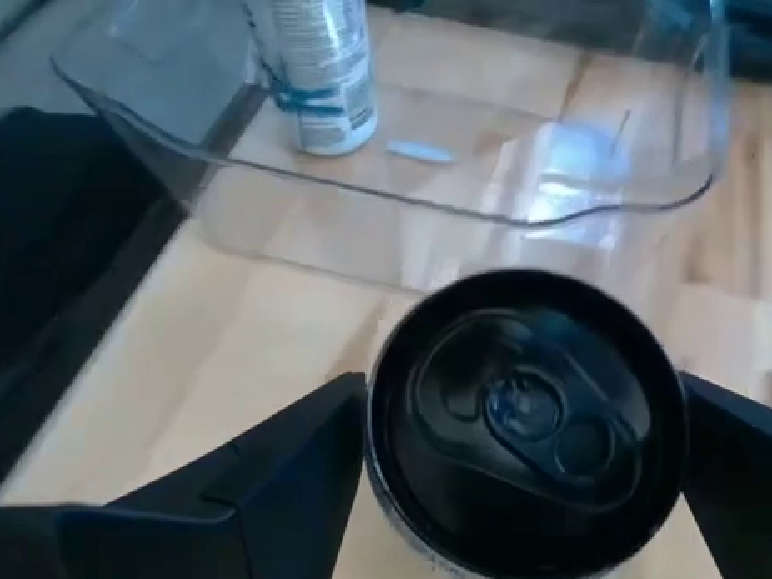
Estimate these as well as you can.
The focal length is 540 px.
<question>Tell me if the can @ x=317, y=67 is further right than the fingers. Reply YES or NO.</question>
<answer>NO.</answer>
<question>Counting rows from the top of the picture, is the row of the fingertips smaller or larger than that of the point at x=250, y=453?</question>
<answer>The row number is smaller for the fingertips.</answer>
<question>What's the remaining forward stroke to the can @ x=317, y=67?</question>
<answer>0.194 meters ahead.</answer>
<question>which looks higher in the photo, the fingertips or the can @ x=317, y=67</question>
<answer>In the photo, the can @ x=317, y=67 appears higher than the fingertips.</answer>
